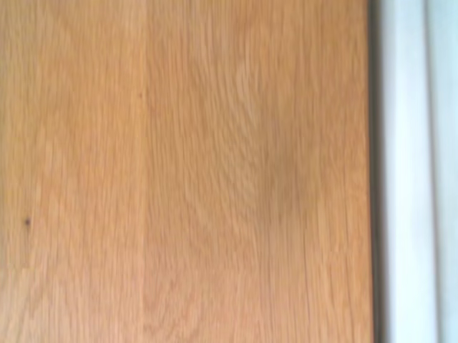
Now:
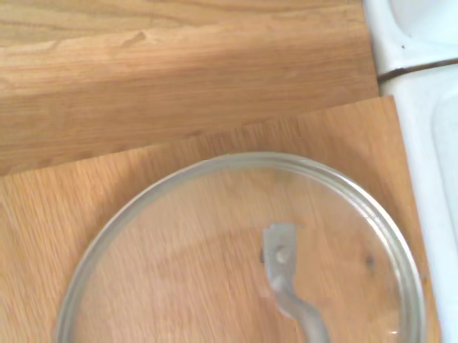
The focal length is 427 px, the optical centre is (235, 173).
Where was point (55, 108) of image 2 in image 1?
out of view
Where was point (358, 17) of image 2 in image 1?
out of view
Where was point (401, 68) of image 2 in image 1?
out of view
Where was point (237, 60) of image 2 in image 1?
out of view
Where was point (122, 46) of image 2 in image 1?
out of view
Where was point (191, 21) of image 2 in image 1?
out of view
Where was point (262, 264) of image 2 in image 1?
out of view
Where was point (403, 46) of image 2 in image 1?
out of view
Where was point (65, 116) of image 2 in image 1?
out of view
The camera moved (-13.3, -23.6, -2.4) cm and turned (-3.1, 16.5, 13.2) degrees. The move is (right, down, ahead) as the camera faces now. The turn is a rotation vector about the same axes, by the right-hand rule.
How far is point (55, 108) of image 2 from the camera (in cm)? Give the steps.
Match in image 1: out of view, so can't triangulate
Depth ~ 19.6 cm
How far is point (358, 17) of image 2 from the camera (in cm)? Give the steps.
Match in image 1: out of view, so can't triangulate
Depth ~ 23.9 cm
